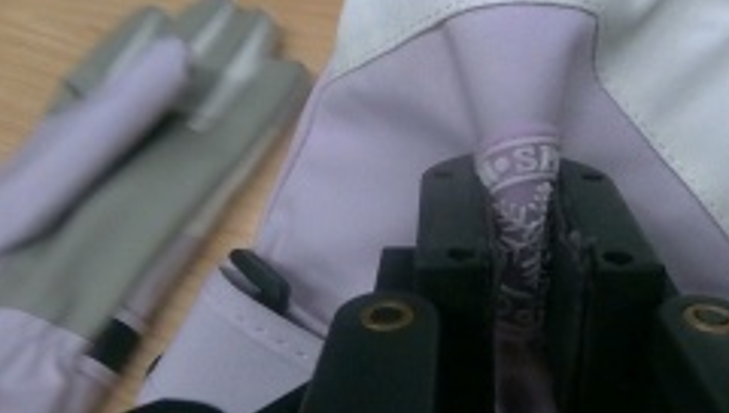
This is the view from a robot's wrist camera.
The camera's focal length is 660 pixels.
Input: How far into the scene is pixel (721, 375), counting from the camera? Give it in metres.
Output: approximately 0.058 metres
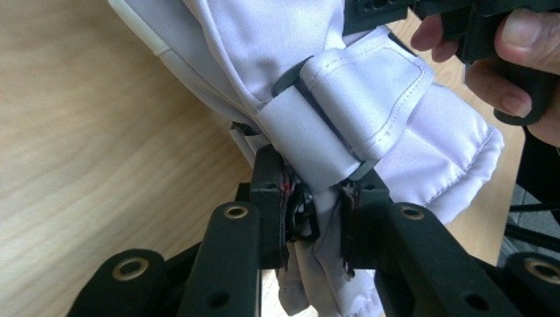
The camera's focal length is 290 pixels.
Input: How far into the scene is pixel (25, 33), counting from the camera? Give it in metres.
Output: approximately 0.157 metres
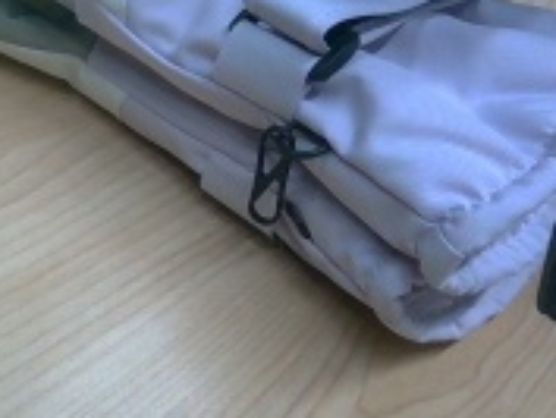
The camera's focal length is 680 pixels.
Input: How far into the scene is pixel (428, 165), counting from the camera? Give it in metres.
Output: approximately 0.148 metres
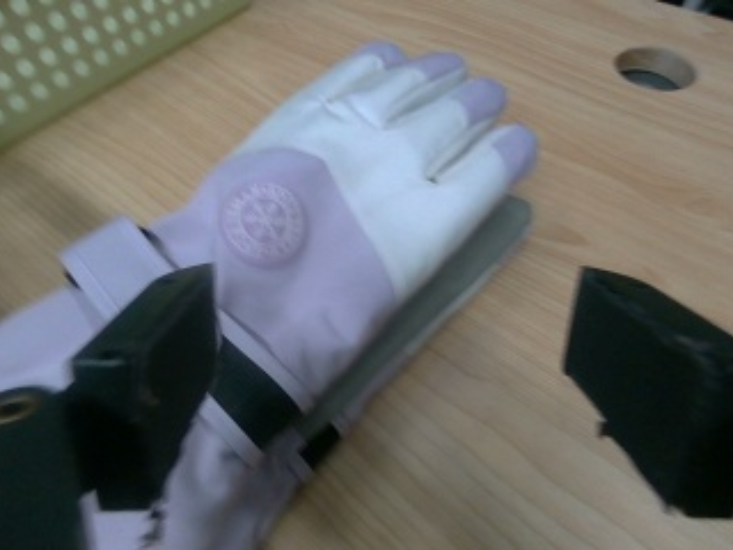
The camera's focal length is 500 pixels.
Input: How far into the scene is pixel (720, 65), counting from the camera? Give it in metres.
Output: approximately 0.333 metres
